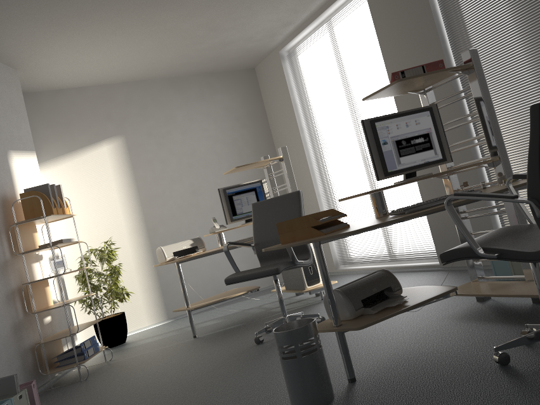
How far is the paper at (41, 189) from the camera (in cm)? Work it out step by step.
Edges: (24, 190), (53, 205)
Physical size ≈ 29.5 cm
Apparent size = √((53 − 24)² + (205 − 190)²) = 33 px
Focal length ≈ 560 px
Depth = focal length × physical size / apparent size = 560 × 29.5 / 33 = 500.6 cm
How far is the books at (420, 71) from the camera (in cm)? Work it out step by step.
Edges: (390, 78), (444, 63)
Physical size ≈ 35.0 cm
Apparent size = √((444 − 390)² + (78 − 63)²) = 56 px
Depth = focal length × physical size / apparent size = 560 × 35.0 / 56 = 350.0 cm
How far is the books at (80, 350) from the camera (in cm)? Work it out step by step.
Edges: (59, 365), (98, 343)
Physical size ≈ 39.3 cm
Apparent size = √((98 − 59)² + (365 − 343)²) = 45 px
Depth = focal length × physical size / apparent size = 560 × 39.3 / 45 = 489.1 cm
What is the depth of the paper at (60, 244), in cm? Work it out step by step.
Edges: (38, 246), (76, 240)
Physical size ≈ 34.5 cm
Apparent size = √((76 − 38)² + (246 − 240)²) = 38 px
Depth = focal length × physical size / apparent size = 560 × 34.5 / 38 = 508.4 cm
